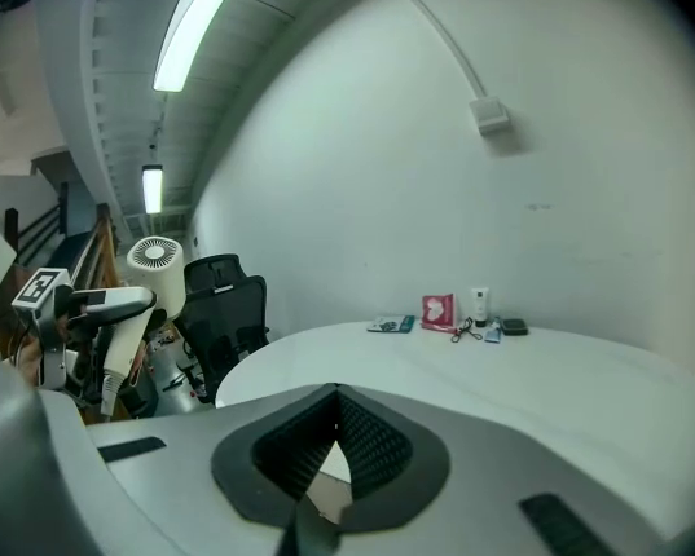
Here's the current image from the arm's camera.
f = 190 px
Q1. Would you say the surface at <240, 220> or the surface at <369, 415> is farther from the camera?
A1. The surface at <240, 220>

Q2. Nearer to camera: the surface at <492, 406>, or the surface at <460, 170>?
A2. The surface at <492, 406>

Q3. What's the depth of the surface at <359, 327> in this frame in millimetres?
A3. About 697 mm

